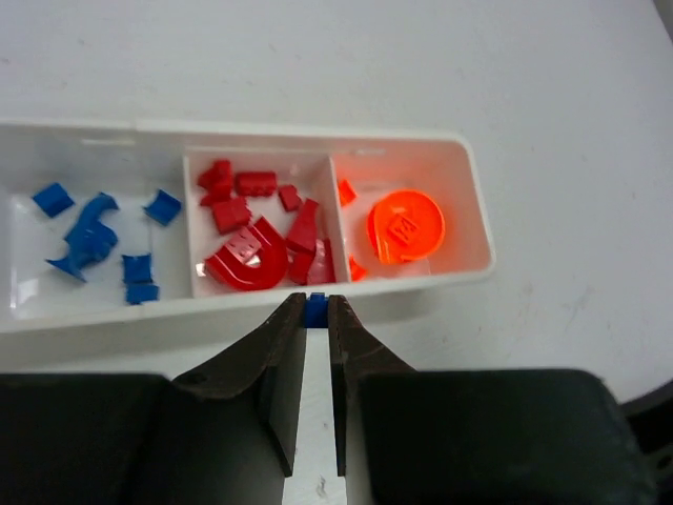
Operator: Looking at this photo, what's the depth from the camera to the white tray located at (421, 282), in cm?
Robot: 23.1
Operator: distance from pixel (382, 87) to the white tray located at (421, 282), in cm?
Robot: 18.5
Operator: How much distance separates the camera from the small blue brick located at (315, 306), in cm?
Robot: 14.0
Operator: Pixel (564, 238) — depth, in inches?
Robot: 14.2
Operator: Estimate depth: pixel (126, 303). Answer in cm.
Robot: 23.5
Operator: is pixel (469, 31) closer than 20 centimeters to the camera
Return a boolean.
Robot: False
